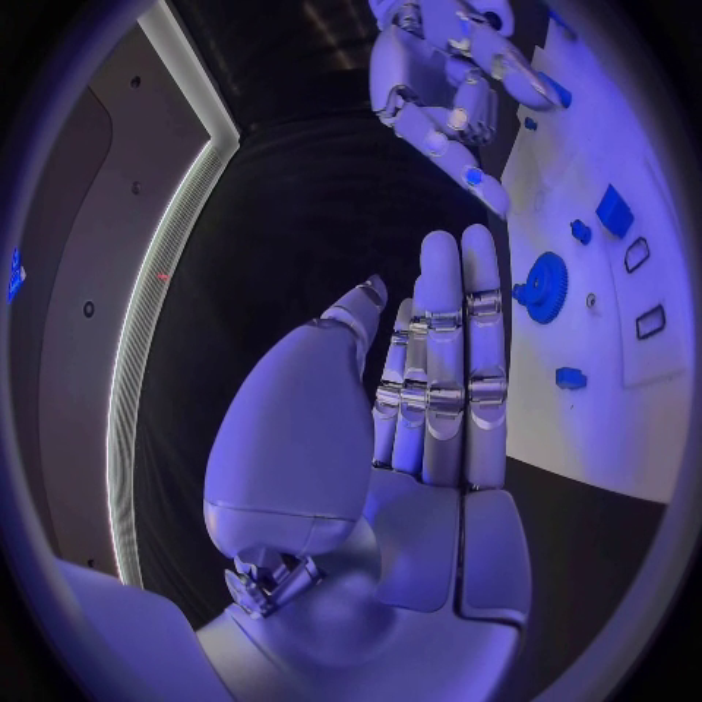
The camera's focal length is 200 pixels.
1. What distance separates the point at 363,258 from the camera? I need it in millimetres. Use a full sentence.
From where the picture was taken, the point at 363,258 is about 626 millimetres away.
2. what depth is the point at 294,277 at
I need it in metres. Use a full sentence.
The point at 294,277 appears at a camera distance of 0.671 metres.
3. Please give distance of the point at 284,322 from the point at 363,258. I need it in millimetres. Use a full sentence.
A string stretched from the point at 284,322 to the point at 363,258 would measure 313 millimetres.
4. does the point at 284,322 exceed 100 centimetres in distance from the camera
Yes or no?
No.
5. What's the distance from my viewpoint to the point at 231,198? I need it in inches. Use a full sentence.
The range from the camera to the point at 231,198 is 34.9 inches.
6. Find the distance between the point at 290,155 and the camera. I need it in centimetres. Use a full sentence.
Looking through the camera, the point at 290,155 is about 83.4 centimetres away.
